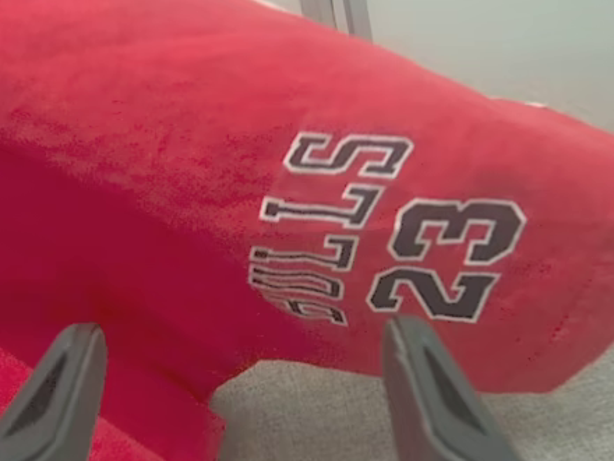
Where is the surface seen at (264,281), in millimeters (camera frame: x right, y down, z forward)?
(-10, 11, 152)

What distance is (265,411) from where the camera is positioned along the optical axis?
0.237m

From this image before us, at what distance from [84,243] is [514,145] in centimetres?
9.4

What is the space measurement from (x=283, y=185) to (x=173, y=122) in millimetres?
25

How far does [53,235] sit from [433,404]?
0.316 ft

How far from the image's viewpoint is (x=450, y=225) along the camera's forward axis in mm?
152

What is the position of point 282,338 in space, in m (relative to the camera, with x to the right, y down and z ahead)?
(-0.006, 0.027, 0.170)

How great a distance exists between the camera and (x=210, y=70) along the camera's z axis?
13.7cm

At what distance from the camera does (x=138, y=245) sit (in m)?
0.148

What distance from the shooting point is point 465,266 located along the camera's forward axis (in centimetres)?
15.7

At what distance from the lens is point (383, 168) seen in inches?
5.72

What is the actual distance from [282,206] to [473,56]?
718mm

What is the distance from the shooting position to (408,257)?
0.505ft

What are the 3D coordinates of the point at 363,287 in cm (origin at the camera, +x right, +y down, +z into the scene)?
(1.2, 1.3, 15.6)

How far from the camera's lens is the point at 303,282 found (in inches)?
6.03

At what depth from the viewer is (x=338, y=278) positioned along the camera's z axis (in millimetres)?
154
